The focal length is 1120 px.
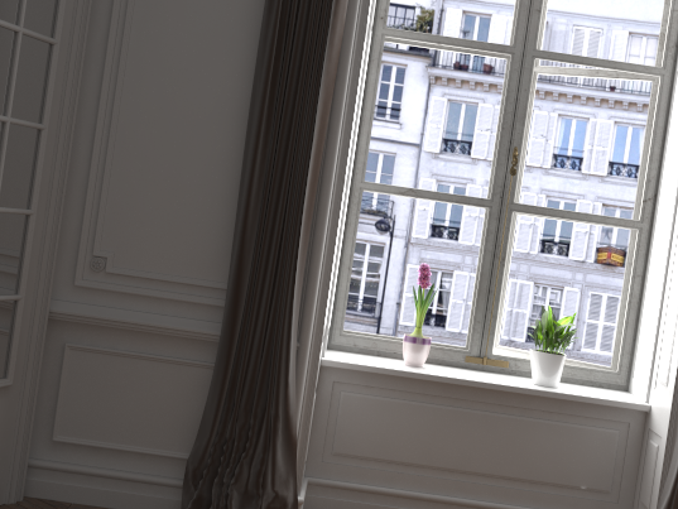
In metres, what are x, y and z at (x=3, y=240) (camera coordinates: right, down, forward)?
(-1.26, -0.05, 4.23)

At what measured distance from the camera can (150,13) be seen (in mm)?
4616

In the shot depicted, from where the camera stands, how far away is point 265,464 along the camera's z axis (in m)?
4.50

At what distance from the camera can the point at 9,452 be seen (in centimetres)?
449

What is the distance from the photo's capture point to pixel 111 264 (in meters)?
4.65

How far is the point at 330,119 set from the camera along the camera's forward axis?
180 inches

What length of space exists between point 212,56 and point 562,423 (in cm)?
222

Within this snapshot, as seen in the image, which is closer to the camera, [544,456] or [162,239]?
[162,239]

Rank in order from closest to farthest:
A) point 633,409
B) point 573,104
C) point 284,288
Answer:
1. point 284,288
2. point 633,409
3. point 573,104

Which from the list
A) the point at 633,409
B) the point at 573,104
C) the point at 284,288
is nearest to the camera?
the point at 284,288

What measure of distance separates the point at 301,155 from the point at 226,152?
33cm

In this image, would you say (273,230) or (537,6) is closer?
(273,230)

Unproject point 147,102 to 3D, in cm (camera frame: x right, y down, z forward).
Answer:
(-79, -63, 463)

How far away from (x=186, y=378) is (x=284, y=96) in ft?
4.04

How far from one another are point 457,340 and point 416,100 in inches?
70.2

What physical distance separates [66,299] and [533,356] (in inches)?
81.8

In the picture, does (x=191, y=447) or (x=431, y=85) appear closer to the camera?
(x=191, y=447)

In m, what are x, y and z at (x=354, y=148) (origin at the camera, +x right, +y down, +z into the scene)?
(0.07, -0.47, 4.97)

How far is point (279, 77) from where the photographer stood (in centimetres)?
455

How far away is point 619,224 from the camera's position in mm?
5250

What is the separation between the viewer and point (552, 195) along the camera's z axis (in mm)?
8106

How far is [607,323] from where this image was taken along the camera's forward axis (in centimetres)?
806

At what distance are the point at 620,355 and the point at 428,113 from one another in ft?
10.8
